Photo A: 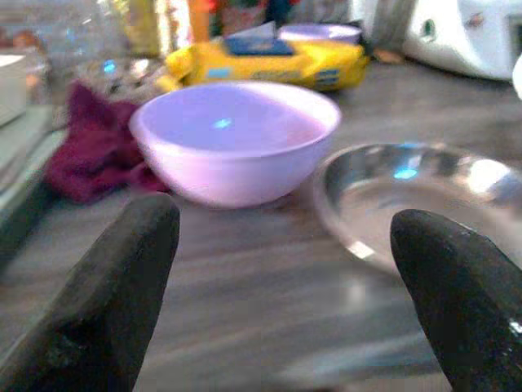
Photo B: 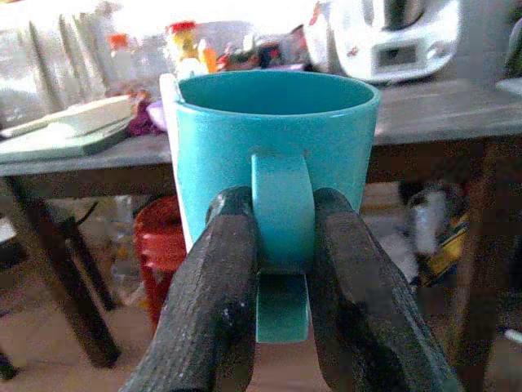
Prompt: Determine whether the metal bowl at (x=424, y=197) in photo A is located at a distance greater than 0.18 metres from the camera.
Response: Yes

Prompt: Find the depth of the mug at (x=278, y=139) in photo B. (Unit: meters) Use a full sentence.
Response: The camera's distance to the mug at (x=278, y=139) in photo B comes out to 0.092 metres.

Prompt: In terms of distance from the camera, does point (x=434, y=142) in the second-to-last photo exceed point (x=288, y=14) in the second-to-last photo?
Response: No

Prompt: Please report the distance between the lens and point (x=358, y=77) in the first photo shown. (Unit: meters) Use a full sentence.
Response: The image puts point (x=358, y=77) in the first photo shown at a depth of 0.446 metres.

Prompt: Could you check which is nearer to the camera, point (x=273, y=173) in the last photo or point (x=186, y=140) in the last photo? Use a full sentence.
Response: Weighing point (x=273, y=173) in the last photo against point (x=186, y=140) in the last photo for camera distance, the nearer is point (x=273, y=173) in the last photo.

